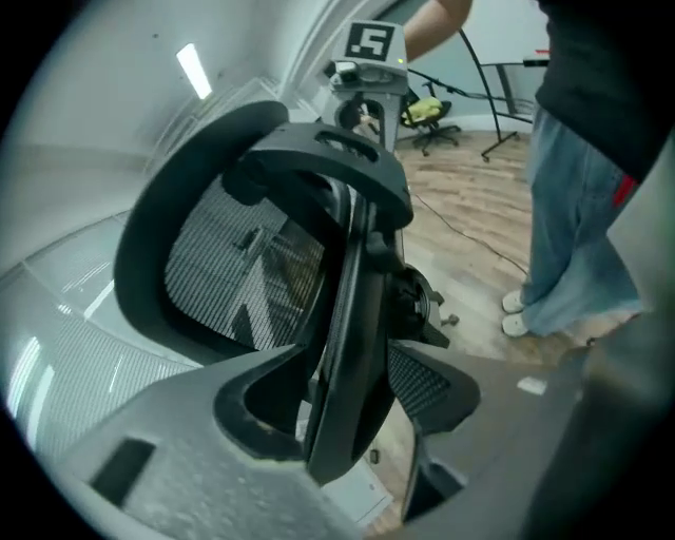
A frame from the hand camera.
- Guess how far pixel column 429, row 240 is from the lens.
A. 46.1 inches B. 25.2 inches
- A. 46.1 inches
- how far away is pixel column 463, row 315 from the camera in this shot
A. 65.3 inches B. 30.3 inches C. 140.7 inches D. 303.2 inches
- B. 30.3 inches
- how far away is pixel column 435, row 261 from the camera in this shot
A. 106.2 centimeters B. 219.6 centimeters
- A. 106.2 centimeters
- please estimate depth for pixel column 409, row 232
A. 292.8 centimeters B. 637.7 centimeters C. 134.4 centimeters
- C. 134.4 centimeters
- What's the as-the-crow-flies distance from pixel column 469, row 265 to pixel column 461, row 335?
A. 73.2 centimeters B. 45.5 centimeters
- B. 45.5 centimeters
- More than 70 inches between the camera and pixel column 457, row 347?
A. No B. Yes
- A. No
